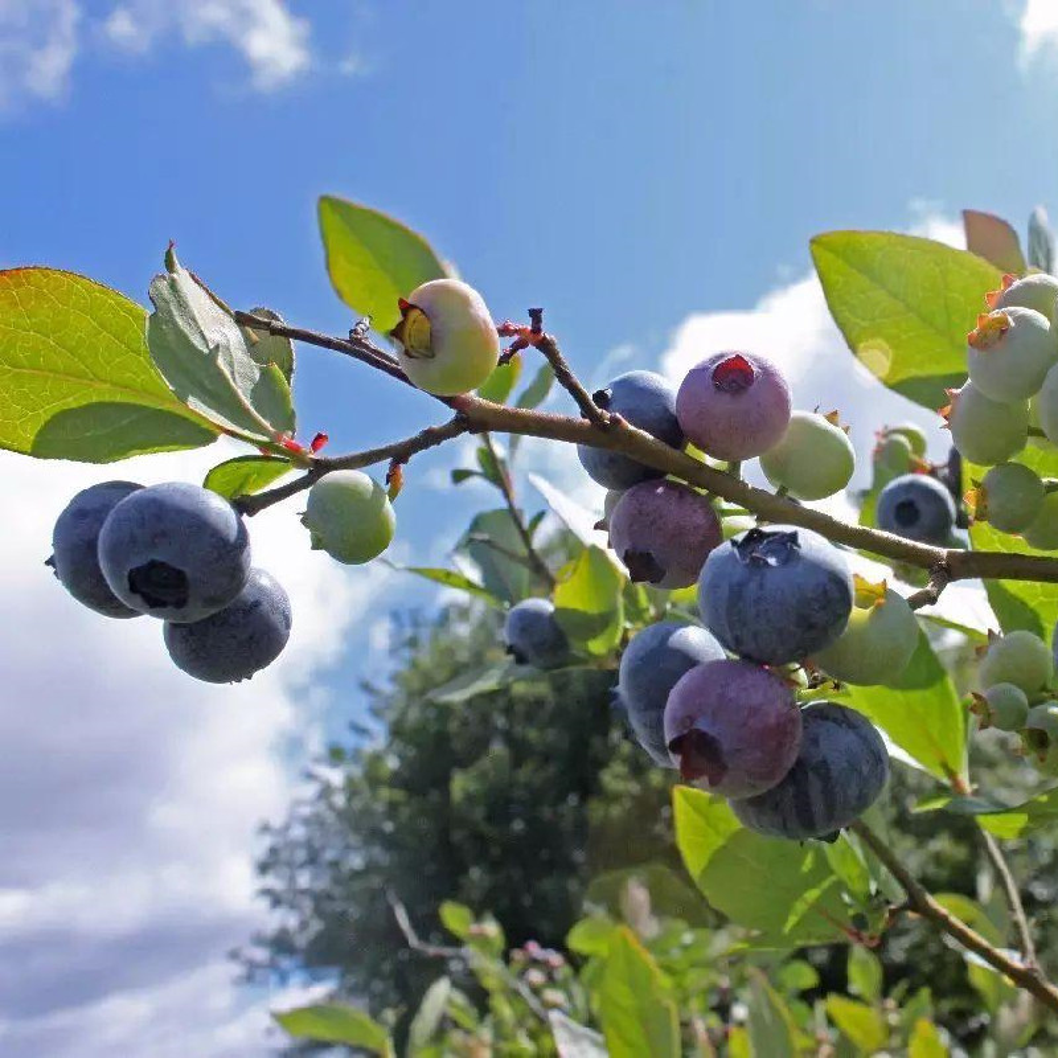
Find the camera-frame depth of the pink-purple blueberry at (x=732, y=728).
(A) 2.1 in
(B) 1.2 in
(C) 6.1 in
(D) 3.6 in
C
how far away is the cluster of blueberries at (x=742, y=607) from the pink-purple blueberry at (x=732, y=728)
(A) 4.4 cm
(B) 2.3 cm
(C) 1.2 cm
C
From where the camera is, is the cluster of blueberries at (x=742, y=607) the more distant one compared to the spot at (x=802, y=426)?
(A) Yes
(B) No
B
